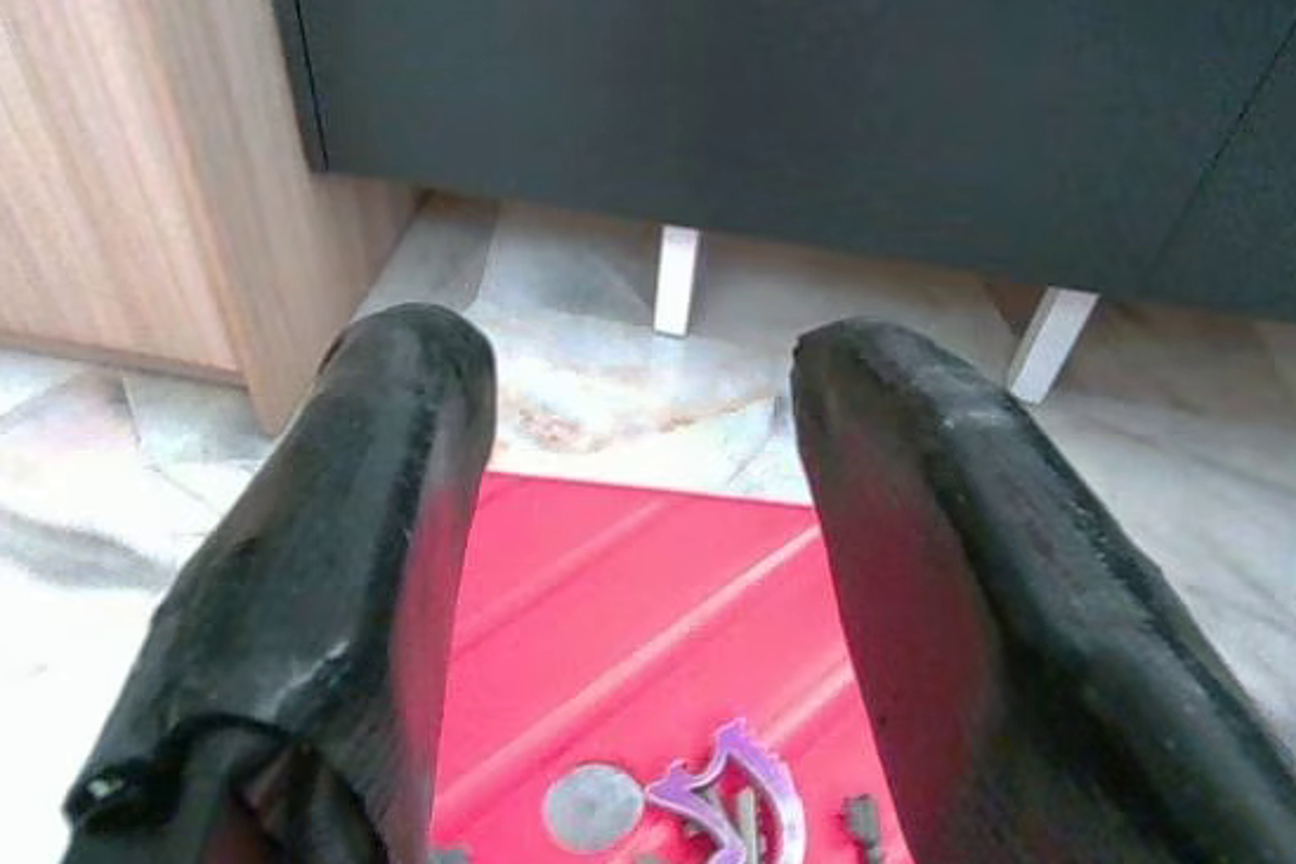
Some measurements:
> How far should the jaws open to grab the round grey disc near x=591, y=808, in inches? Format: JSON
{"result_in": 1.2}
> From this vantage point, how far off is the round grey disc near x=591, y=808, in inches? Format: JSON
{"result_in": 11.7}
